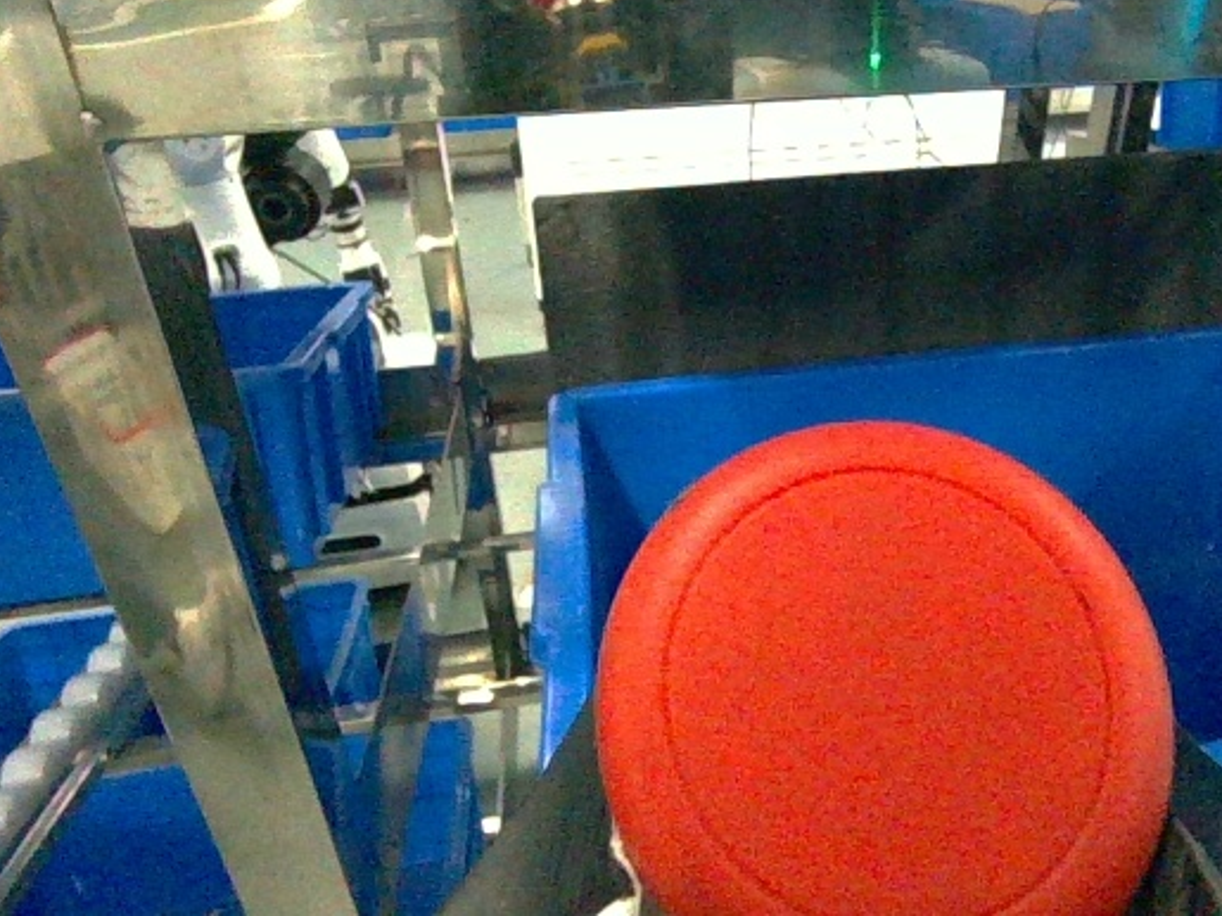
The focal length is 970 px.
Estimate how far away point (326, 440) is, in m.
0.798
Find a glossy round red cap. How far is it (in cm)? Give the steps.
Position in the image: (883, 696)
Edge pixels: (601, 669), (1163, 669)
Apparent span = 1163 - 601 = 562 px
Real span ≈ 3.9 cm
Distance = focal length * real span / apparent span = 970 * 3.9 / 562 = 6.7 cm
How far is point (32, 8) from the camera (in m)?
0.196
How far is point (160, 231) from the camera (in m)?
0.234
